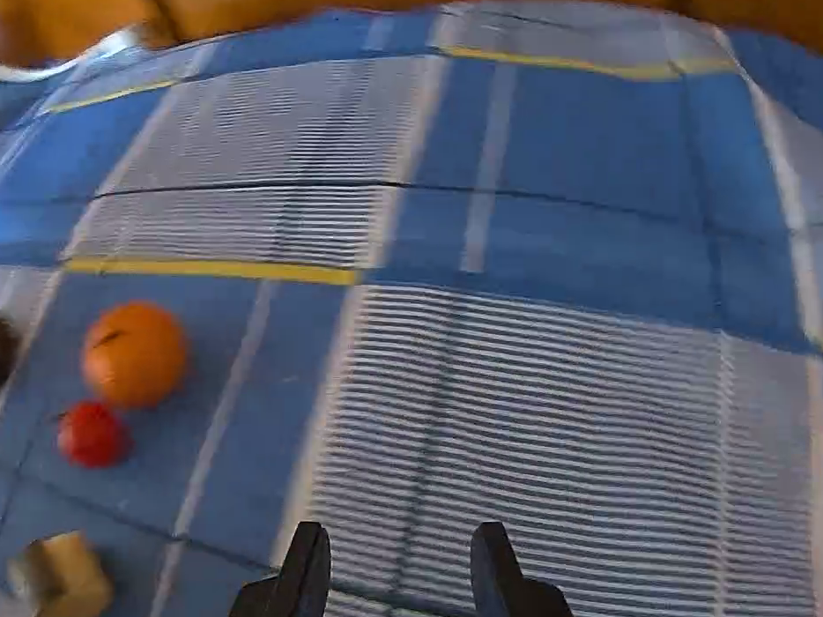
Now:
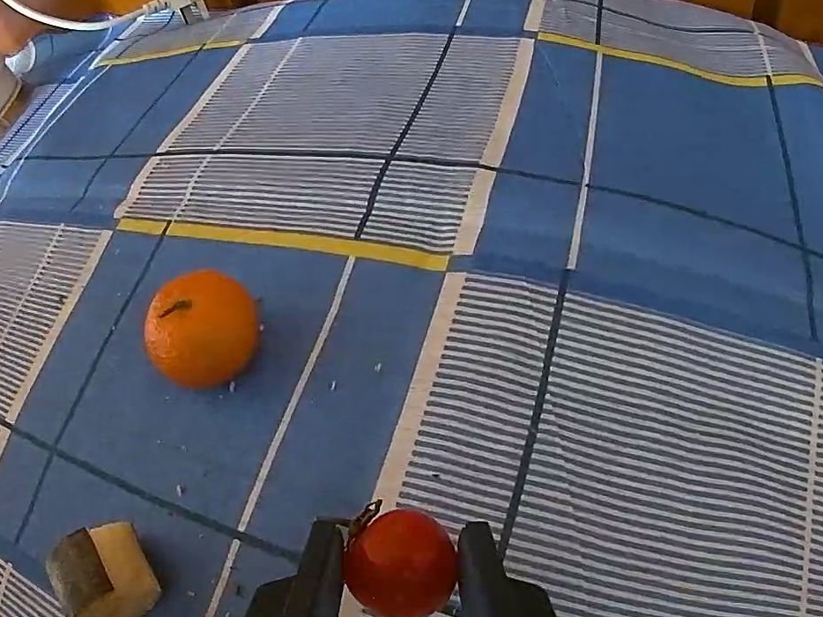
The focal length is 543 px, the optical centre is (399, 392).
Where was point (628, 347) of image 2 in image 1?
[530, 340]
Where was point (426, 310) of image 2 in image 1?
[336, 323]
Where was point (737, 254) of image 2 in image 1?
[637, 240]
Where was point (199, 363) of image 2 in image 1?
[133, 385]
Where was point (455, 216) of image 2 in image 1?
[364, 233]
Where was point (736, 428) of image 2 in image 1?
[638, 407]
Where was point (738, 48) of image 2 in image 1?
[645, 41]
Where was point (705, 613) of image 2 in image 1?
[616, 587]
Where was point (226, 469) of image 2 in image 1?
[165, 480]
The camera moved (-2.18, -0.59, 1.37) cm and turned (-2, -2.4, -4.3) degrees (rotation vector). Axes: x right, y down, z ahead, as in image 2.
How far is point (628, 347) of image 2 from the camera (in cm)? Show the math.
Same point in image 1: (530, 340)
Lens distortion: too large to triangulate
Depth ≈ 16.1 cm
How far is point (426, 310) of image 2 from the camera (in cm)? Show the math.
Same point in image 1: (336, 323)
Lens distortion: small
Corrected for the turn = (336, 323) rotated by (2, 2.4, 4.3) degrees = (365, 300)
Shift in x = 365 − 426 = -61 px
Pixels from centre = 365 − 399 = -34 px
Depth = (focal length × move right − pixels from centre × move ahead) / shift = (543 × (-2.18) − (-34) × 1.37) / (-61) = (-1183.74 − (-46.58)) / (-61) = -1137.16 / (-61) = 18.6 cm
